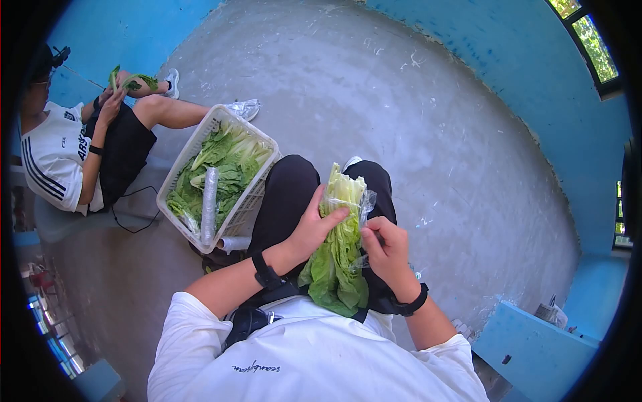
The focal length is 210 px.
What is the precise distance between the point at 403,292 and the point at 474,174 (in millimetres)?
1199

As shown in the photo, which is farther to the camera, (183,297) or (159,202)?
(159,202)

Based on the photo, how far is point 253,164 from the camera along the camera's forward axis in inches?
30.83

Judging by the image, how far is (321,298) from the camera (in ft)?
1.245

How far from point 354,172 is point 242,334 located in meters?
0.496

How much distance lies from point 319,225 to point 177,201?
28.23 inches

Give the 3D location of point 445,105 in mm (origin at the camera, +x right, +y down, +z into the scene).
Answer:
(800, -562, 1110)

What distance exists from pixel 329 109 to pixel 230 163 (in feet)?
1.927

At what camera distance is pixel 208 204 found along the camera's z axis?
2.257ft

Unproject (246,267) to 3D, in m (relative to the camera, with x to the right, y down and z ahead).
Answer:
(-0.135, 0.133, 0.326)

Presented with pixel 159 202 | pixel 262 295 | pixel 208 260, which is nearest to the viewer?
pixel 262 295

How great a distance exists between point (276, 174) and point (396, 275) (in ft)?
1.157

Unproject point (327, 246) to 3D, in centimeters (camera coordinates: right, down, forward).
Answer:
(0.7, 10.2, 36.8)

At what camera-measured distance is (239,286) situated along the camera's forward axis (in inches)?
12.46

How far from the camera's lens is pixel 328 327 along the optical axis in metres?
0.285

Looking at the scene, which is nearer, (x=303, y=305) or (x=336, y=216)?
(x=336, y=216)

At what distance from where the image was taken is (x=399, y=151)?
41.93 inches

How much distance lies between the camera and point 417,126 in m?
1.080

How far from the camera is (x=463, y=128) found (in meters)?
1.119

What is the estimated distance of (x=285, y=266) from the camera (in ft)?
1.123

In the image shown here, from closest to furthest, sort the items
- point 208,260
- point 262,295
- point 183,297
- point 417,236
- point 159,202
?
point 183,297 → point 262,295 → point 159,202 → point 208,260 → point 417,236

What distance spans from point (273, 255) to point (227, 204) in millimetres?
509
